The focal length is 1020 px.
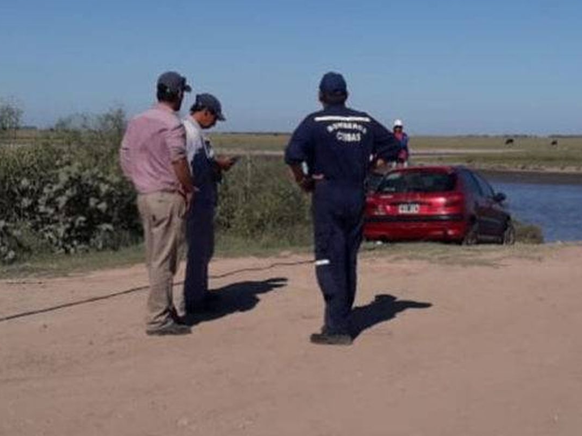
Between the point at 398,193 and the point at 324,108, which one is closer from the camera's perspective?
the point at 324,108

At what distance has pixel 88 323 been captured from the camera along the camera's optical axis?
7.92m

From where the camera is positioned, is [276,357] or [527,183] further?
[527,183]

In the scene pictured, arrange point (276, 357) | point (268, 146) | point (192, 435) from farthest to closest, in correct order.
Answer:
1. point (268, 146)
2. point (276, 357)
3. point (192, 435)

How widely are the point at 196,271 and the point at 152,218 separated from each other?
36.0 inches

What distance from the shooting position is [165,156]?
24.1 feet

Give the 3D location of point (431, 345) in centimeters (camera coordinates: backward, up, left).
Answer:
(-724, -92, -101)

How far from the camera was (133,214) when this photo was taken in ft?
48.0

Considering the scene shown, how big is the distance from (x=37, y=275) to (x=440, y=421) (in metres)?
6.26

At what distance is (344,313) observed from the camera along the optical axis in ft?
23.6

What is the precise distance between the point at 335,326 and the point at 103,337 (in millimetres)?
1697

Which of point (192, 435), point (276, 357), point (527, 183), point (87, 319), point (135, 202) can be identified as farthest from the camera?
point (527, 183)

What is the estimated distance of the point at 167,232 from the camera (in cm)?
737

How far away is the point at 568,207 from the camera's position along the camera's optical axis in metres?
41.4

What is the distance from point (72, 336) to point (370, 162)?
253cm

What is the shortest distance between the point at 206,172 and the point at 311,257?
423 centimetres

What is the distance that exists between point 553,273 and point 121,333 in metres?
5.03

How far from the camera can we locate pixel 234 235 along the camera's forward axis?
15676 millimetres

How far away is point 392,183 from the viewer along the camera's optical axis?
1561 cm

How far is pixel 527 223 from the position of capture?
2717cm

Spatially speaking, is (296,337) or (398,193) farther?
(398,193)

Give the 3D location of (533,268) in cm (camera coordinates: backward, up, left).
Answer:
(-1094, -55, -263)

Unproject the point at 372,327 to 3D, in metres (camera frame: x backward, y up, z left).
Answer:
(-7.82, -0.84, -0.63)
